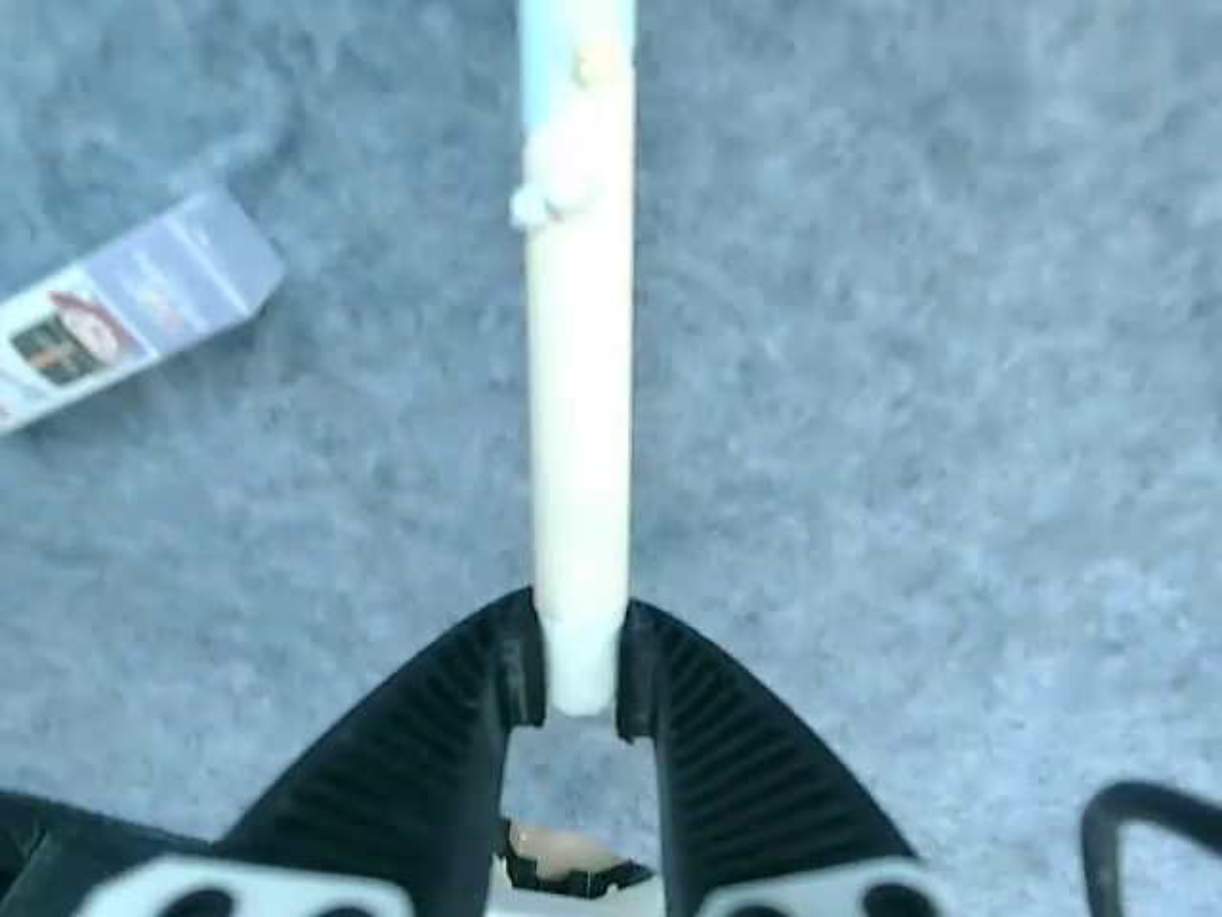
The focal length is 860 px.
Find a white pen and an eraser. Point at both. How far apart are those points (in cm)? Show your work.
White pen: pixel (577, 365), depth ≈ 10.5 cm
Eraser: pixel (115, 316), depth ≈ 11.8 cm
Gap across the image ≈ 6.5 cm
Depth gap = 11.8 - 10.5 = 1.3 cm
Straight-line distance = sqrt(gap across the image^2 + depth gap^2) = sqrt(6.5^2 + 1.3^2) = 6.6 cm
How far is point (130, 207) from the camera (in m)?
0.12
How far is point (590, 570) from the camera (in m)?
0.12
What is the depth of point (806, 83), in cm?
11.0
